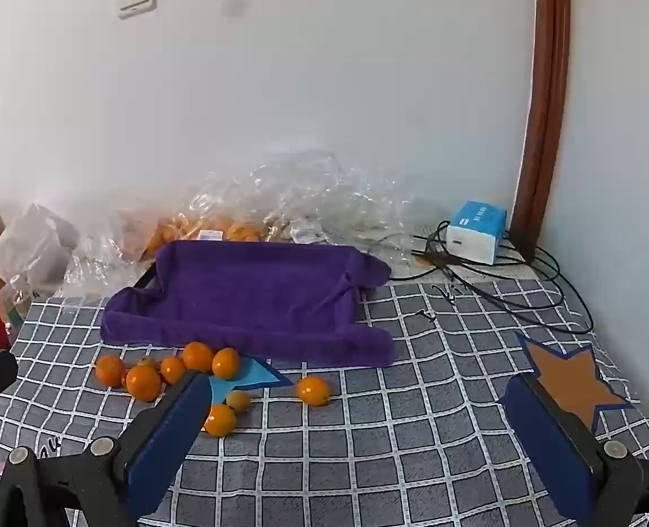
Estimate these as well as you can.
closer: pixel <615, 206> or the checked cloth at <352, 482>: the checked cloth at <352, 482>
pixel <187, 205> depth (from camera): 62.6 centimetres
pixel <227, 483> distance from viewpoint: 26.5 centimetres
